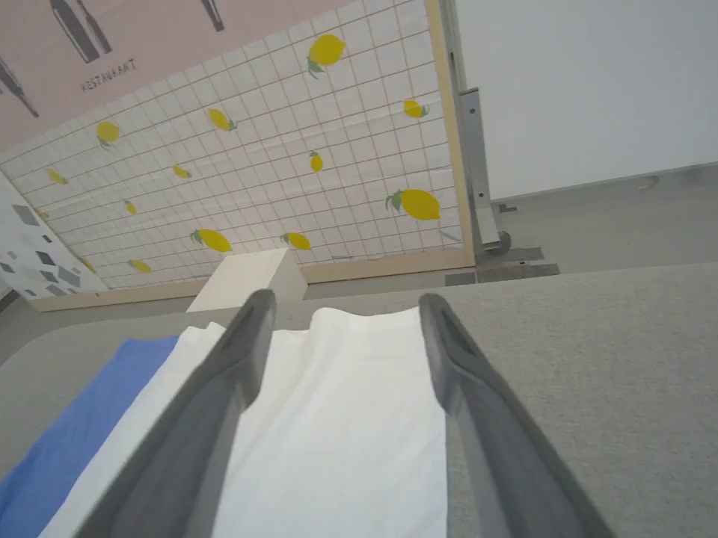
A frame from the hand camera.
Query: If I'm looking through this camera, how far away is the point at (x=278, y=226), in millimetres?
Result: About 979 mm.
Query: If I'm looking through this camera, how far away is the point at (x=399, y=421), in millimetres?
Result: About 283 mm.
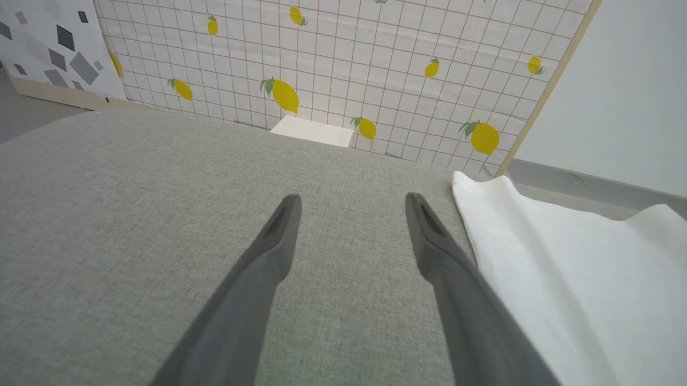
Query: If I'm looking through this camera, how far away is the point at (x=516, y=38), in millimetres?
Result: About 604 mm.
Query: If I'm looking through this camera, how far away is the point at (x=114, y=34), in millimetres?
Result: About 778 mm.
